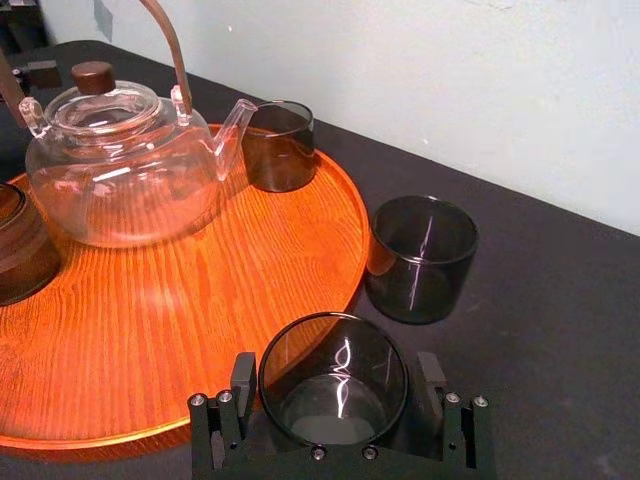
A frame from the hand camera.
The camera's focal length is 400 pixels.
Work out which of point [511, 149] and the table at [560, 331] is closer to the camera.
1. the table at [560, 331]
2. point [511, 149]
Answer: 1.
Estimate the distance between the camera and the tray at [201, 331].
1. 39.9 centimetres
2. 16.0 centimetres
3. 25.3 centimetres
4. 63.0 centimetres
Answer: 3.
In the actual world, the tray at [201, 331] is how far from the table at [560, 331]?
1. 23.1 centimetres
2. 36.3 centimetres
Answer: 1.
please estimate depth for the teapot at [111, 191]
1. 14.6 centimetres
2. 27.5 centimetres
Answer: 2.
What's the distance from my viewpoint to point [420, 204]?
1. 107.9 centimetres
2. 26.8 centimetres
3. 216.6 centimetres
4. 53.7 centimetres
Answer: 2.
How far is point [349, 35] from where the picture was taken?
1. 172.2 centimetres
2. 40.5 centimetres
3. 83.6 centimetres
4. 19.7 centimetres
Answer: 2.
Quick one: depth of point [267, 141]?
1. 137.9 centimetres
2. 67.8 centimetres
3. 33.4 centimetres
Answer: 3.
